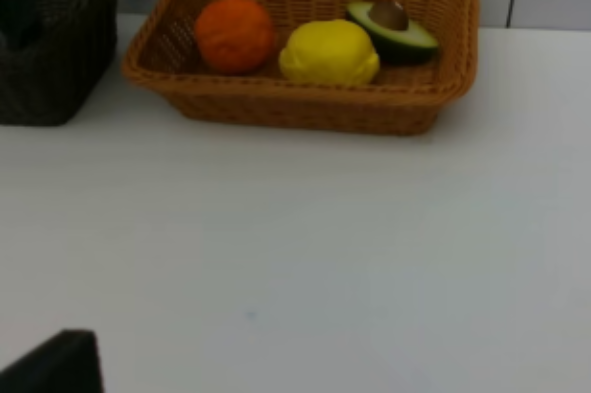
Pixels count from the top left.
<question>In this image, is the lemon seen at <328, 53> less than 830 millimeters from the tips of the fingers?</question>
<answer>yes</answer>
